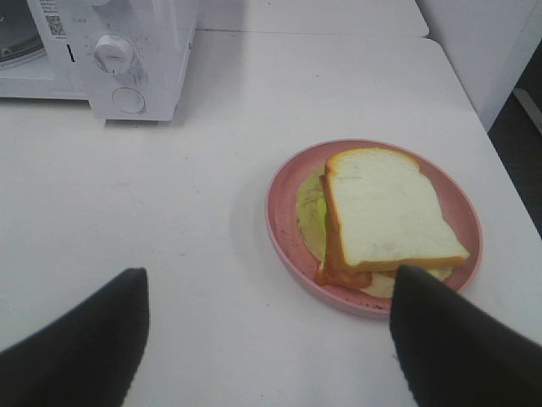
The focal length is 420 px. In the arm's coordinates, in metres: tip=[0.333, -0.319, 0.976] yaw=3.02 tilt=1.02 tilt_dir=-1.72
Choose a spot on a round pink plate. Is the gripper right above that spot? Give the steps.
Round pink plate: at (279, 222)
Where the gripper would land: below the image
Gap right in the image ≈ 0.028 m
Gap up in the image ≈ 0.183 m
Image right, in the arm's axes = (cos(yaw), sin(yaw)) = (cos(3.02), sin(3.02)) = (-0.993, 0.121)
Image up, in the arm's axes = (-sin(yaw), cos(yaw)) = (-0.121, -0.993)
Move = gap right × image right + gap up × image up = 0.028 × (-0.993, 0.121) + 0.183 × (-0.121, -0.993) = (-0.050, -0.178) m
Target = tip + move = (0.333, -0.319) + (-0.050, -0.178) = (0.283, -0.497) m
Length of the move = √((-0.050)² + (-0.178)²) = 0.185 m
Lined up (within 0.02 m)? 0.185 ≥ 0.02, so no
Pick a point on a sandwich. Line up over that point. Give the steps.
Sandwich: at (381, 208)
Where the gripper would land: below the image
Gap right in the image ≈ 0.117 m
Gap up in the image ≈ 0.171 m
Image right, in the arm's axes = (cos(yaw), sin(yaw)) = (cos(3.02), sin(3.02)) = (-0.993, 0.121)
Image up, in the arm's axes = (-sin(yaw), cos(yaw)) = (-0.121, -0.993)
Move = gap right × image right + gap up × image up = 0.117 × (-0.993, 0.121) + 0.171 × (-0.121, -0.993) = (-0.137, -0.156) m
Target = tip + move = (0.333, -0.319) + (-0.137, -0.156) = (0.196, -0.475) m
Length of the move = √((-0.137)² + (-0.156)²) = 0.208 m
Already lined up (within 0.02 m)? 0.208 ≥ 0.02, so no
